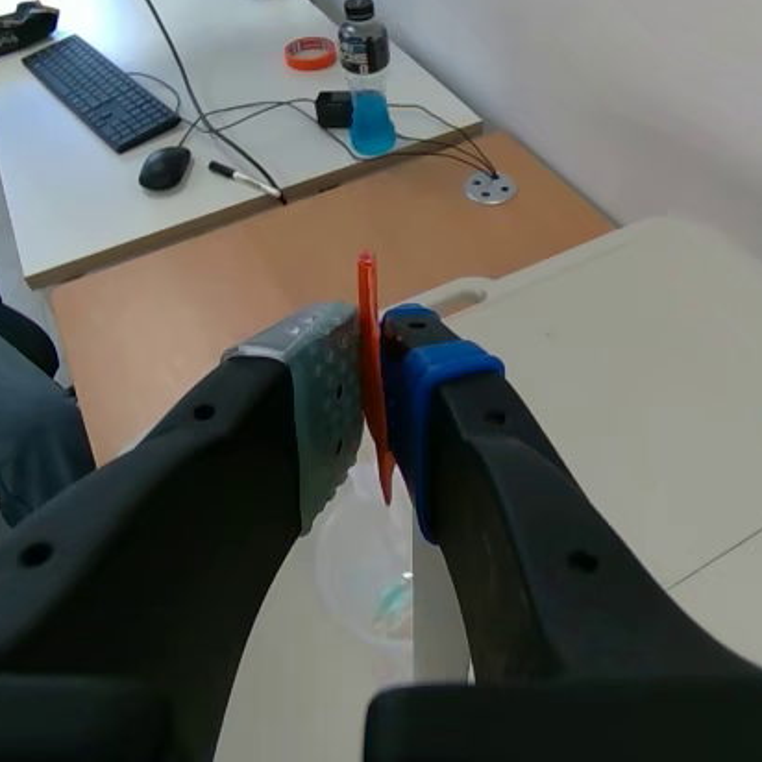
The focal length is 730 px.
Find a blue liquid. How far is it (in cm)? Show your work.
Position in the image: (370, 134)
Edge pixels: (372, 91), (372, 156)
Size in the image = 156 - 91 = 65 px
True size ≈ 9.5 cm
Distance from the camera = focal length · true size / size in the image = 730 · 9.5 / 65 = 106.7 cm
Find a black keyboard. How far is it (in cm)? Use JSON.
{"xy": [84, 78], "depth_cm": 126.5}
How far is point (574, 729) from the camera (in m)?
0.04
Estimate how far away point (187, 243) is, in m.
0.99
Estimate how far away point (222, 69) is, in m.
1.29
